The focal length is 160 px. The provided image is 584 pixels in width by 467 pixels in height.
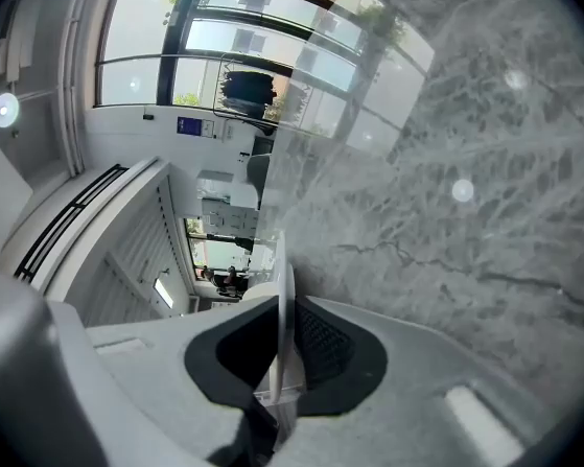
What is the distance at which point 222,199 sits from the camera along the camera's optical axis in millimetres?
2870

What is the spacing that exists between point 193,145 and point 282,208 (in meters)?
3.140

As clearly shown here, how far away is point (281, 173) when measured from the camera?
0.265 m

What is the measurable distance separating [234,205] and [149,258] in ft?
7.213

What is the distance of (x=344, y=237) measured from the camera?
0.096 m

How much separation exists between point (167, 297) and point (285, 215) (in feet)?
13.309

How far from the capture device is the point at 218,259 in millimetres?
4766

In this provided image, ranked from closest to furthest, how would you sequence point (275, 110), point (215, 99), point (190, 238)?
point (215, 99), point (275, 110), point (190, 238)

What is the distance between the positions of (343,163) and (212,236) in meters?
4.770

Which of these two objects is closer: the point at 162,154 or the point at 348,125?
the point at 348,125

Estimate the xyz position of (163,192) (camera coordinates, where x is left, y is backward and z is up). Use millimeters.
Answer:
(2767, -2755, 833)

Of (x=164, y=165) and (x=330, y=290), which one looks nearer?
(x=330, y=290)

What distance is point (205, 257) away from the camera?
4.654 metres

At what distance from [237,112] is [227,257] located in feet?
13.092

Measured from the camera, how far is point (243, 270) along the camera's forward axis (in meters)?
5.039

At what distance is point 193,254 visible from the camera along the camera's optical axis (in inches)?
177.97

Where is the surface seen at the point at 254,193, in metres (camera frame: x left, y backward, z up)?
(0.686, -2.758, 0.719)

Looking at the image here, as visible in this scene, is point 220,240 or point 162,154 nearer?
point 162,154

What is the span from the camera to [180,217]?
3357 mm

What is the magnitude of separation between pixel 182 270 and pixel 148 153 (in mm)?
3668

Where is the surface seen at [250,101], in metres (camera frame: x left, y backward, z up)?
(0.620, -1.840, 1.939)

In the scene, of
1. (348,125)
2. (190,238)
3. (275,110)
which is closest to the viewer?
(348,125)

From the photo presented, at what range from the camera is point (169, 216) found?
10.536 ft
